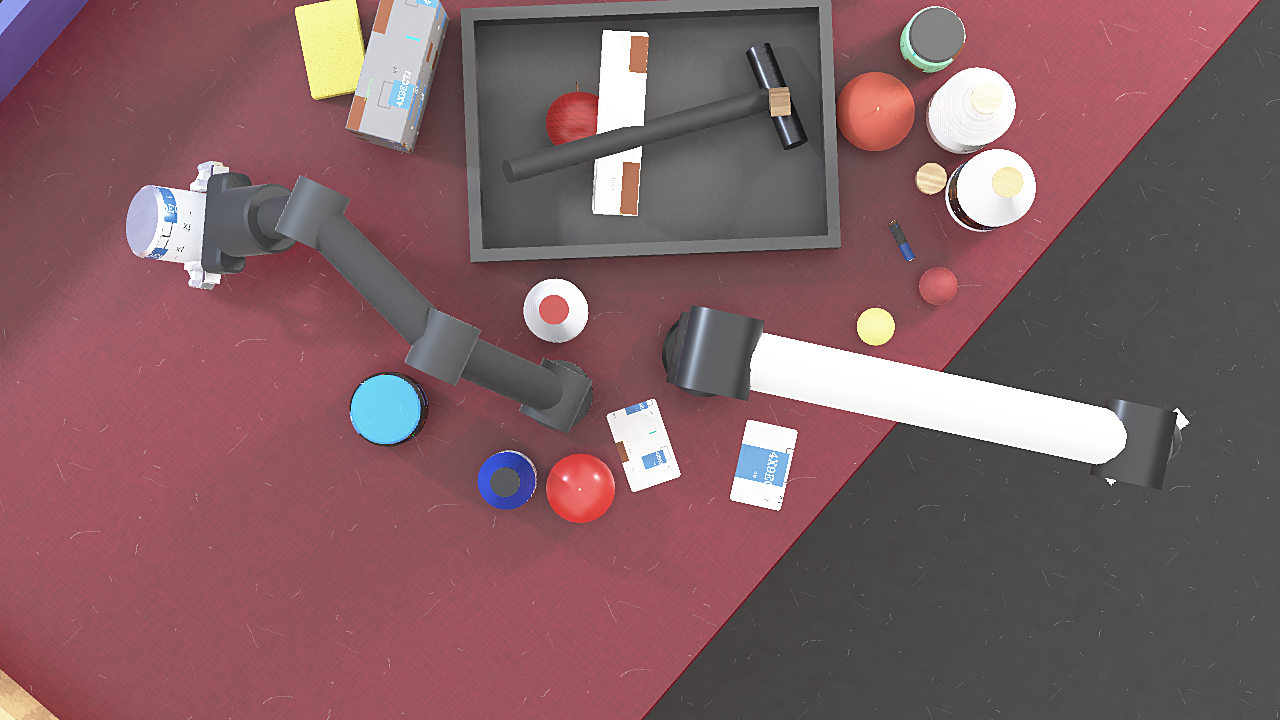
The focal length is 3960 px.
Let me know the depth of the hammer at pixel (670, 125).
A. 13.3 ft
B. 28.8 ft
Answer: A
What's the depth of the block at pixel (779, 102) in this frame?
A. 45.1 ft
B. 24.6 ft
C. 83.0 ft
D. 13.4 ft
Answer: D
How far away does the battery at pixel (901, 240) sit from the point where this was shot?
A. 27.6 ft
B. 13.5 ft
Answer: B
